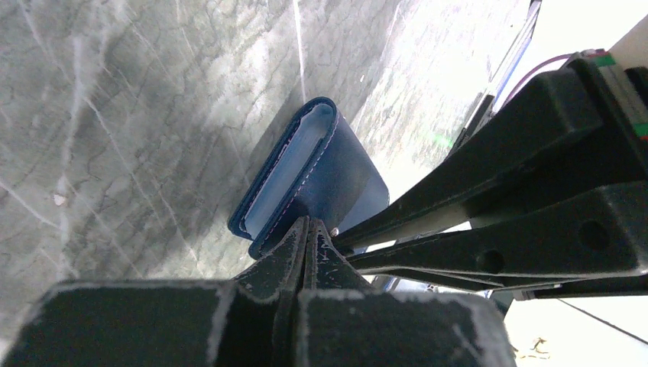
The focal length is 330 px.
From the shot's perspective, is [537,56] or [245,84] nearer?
[245,84]

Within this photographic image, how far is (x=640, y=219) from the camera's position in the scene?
0.253 feet

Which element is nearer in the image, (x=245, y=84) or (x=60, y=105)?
(x=60, y=105)

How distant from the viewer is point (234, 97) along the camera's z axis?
12.0cm

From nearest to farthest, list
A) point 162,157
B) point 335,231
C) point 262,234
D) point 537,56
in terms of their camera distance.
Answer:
point 162,157 → point 262,234 → point 335,231 → point 537,56

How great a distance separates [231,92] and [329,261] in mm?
70

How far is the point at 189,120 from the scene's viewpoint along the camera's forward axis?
0.109 meters

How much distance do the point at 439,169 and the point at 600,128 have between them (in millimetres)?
51

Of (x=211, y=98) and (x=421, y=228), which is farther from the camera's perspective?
(x=421, y=228)

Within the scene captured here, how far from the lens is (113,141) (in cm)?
9.3

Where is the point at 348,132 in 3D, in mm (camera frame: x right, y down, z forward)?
(12, -25, 154)

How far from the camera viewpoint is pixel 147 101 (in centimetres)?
9.6

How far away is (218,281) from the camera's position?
0.116ft

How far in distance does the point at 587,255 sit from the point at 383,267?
7.6cm

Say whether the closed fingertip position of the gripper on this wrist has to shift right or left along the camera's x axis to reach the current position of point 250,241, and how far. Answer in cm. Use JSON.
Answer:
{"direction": "left", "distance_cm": 3.0}

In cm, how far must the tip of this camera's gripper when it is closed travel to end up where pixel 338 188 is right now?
2.4

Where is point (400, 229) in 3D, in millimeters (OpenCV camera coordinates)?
(33, 19, 140)

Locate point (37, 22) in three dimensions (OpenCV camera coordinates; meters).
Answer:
(-0.062, -0.035, 0.070)

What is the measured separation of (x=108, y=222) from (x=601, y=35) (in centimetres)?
68.7

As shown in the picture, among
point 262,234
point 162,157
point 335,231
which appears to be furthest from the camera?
point 335,231

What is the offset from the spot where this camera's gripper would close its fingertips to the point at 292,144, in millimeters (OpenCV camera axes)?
(-8, -36, 2)

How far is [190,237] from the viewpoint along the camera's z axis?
130 mm

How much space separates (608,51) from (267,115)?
0.116 m

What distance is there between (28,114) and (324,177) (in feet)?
0.332

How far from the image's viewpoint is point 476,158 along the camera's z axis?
11.4 centimetres

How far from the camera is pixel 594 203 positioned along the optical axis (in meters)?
0.081

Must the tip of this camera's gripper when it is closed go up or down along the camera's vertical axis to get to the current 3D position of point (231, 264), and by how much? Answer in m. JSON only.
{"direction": "down", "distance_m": 0.021}
